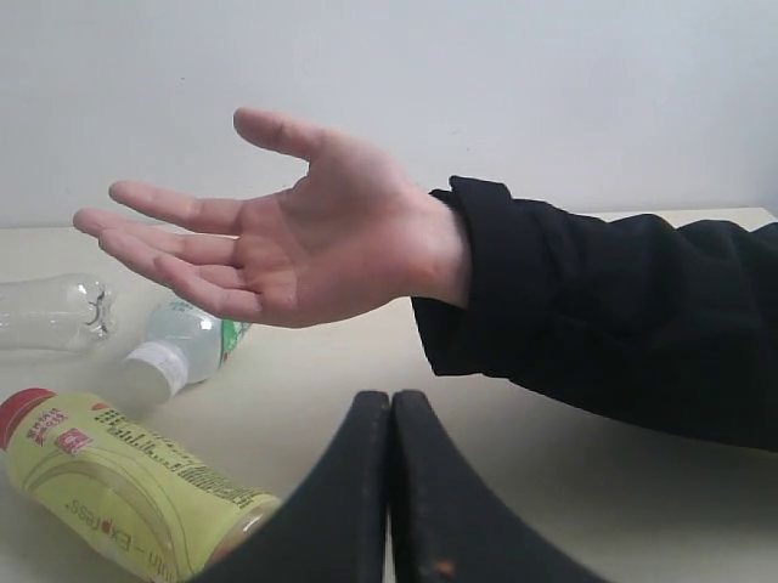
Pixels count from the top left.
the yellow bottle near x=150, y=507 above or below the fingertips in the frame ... below
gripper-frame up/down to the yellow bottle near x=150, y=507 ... 5.1 inches down
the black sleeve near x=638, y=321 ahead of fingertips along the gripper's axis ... 5.3 inches
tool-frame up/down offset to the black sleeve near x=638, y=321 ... 1.6 inches down
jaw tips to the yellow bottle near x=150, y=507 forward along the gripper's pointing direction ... 4.8 inches
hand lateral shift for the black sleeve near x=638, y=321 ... 4.4 inches to the right
